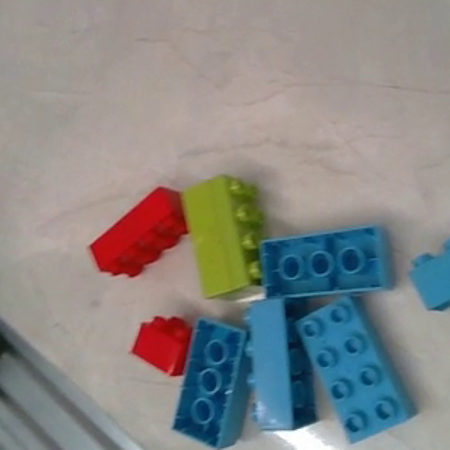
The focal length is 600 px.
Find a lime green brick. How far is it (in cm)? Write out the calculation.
Pixel: (225, 218)
Edge pixels: (215, 176), (241, 290)
Apparent size = √((241 − 215)² + (290 − 176)²) = 117 px
Real size ≈ 6.4 cm
Depth = focal length × real size / apparent size = 600 × 6.4 / 117 = 32.8 cm
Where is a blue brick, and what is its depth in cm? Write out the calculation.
Pixel: (343, 345)
Edge pixels: (326, 307), (384, 430)
Apparent size = √((384 − 326)² + (430 − 307)²) = 136 px
Real size ≈ 6.2 cm
Depth = focal length × real size / apparent size = 600 × 6.2 / 136 = 27.4 cm
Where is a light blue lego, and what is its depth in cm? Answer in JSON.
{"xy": [446, 278], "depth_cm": 26.0}
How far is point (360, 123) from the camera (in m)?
0.327
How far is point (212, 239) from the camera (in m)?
0.324
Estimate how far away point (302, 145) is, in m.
0.342
